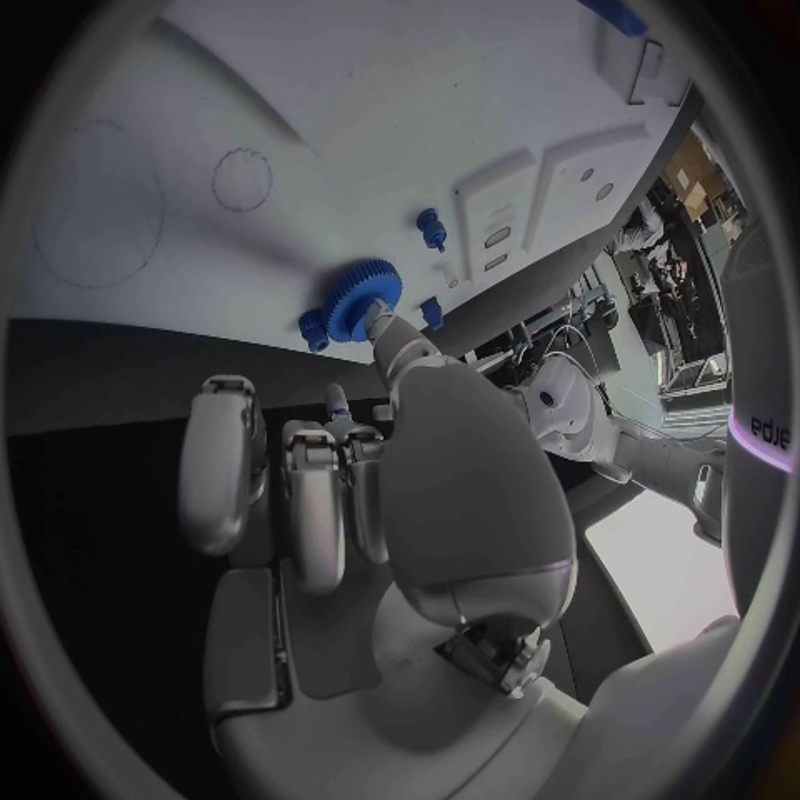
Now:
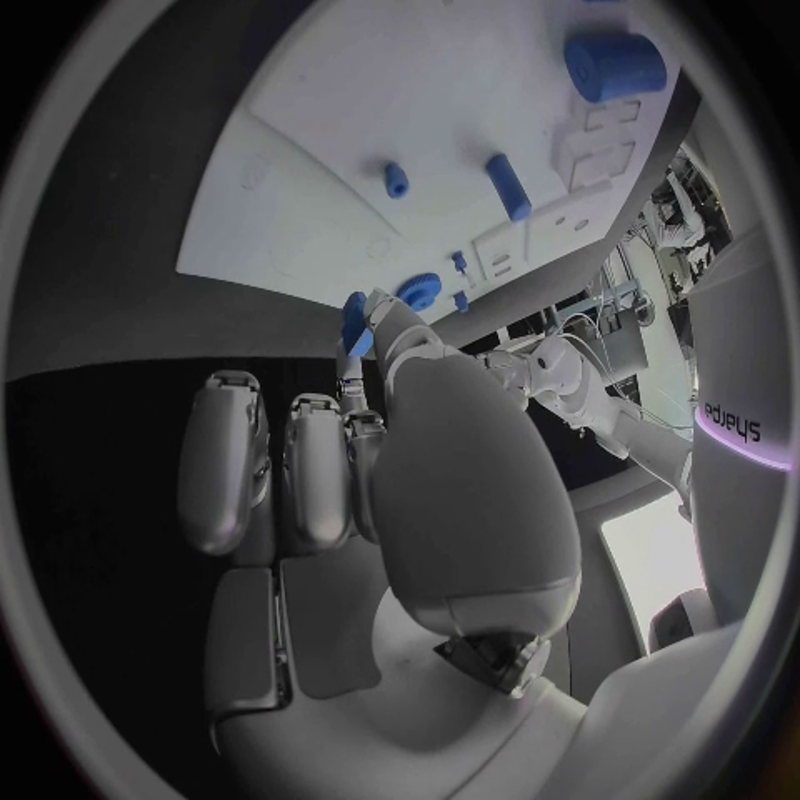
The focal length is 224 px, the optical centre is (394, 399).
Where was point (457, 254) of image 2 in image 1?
[428, 214]
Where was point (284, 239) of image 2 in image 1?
out of view
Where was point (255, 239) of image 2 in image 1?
out of view
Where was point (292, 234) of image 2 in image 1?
out of view
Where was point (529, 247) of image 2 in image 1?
[538, 219]
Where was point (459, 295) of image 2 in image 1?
[429, 304]
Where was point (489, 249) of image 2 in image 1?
[485, 205]
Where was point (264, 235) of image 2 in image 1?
out of view
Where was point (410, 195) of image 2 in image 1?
out of view
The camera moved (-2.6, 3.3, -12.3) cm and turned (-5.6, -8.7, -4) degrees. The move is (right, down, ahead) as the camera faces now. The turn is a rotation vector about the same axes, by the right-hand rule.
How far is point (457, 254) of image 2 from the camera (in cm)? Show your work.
In image 1: (428, 214)
Lens distortion: too large to triangulate
Depth by eye ≈ 22.3 cm
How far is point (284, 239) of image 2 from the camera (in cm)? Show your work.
In image 1: out of view, so can't triangulate
Depth by eye ≈ 13.4 cm
